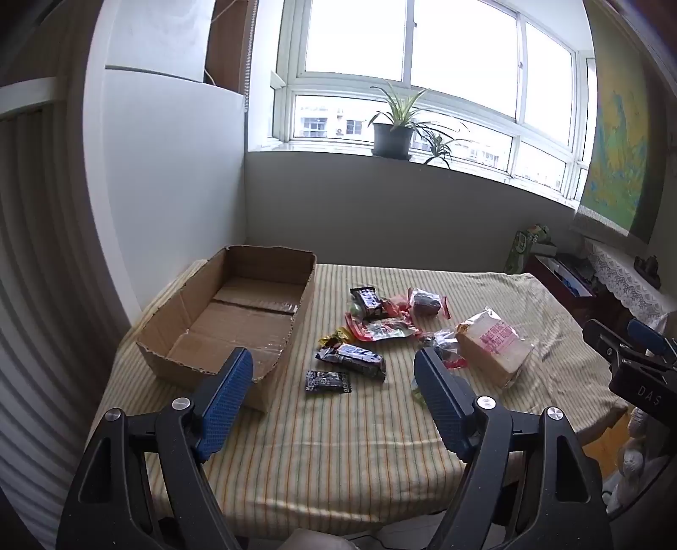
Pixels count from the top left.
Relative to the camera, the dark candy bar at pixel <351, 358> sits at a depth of 294 millimetres.
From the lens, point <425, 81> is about 1208 millimetres away.
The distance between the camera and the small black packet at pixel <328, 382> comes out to 272 millimetres.
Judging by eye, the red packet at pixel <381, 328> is 349 millimetres from the camera.
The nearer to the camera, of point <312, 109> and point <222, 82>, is point <222, 82>.
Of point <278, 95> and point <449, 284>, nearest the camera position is point <449, 284>.
